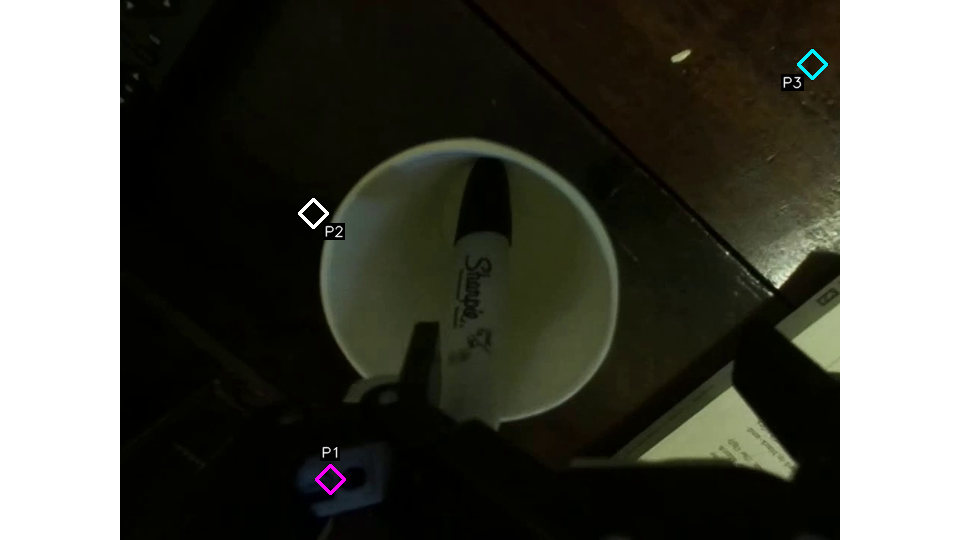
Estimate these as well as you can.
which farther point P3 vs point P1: Point P3
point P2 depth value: 27.7 centimeters
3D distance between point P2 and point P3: 23.8 centimeters
